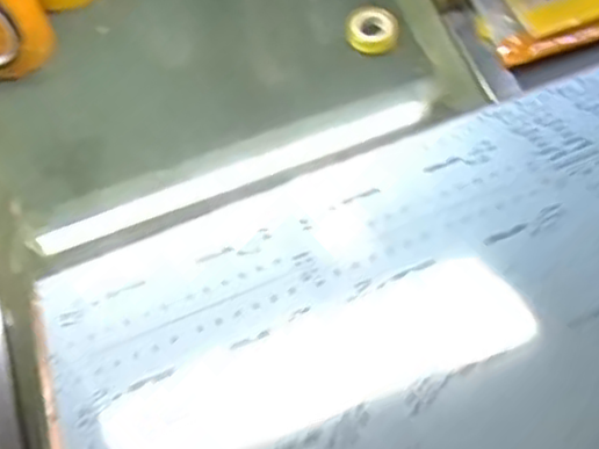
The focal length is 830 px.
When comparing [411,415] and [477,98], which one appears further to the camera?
[477,98]

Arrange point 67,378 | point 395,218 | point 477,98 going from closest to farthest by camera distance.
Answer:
1. point 67,378
2. point 395,218
3. point 477,98

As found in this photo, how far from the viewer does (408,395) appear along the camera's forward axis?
0.547 m

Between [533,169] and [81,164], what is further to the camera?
[81,164]

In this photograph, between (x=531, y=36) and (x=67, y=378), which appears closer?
(x=67, y=378)

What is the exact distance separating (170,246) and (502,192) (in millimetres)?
286

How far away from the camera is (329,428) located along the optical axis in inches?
21.16

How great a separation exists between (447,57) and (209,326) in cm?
36.0

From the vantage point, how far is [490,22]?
2.748 feet

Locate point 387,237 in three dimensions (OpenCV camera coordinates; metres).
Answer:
(0.072, 0.010, 0.682)

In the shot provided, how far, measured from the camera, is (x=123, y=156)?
0.818m

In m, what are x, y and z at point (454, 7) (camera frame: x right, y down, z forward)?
(0.156, -0.218, 0.840)

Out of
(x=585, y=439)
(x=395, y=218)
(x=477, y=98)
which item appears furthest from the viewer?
(x=477, y=98)

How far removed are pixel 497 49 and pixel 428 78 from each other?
0.234ft

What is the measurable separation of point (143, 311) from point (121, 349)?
3.8 centimetres

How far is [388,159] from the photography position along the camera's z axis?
75.0 cm

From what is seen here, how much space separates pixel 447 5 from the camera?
0.839 m

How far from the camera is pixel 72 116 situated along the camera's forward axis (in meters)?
0.819

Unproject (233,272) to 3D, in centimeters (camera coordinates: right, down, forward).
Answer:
(-5.4, 3.9, 68.2)

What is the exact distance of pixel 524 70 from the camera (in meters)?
0.829

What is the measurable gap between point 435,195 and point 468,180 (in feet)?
0.097

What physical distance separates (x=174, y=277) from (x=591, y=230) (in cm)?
33.9

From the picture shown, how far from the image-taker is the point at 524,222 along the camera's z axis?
2.174ft
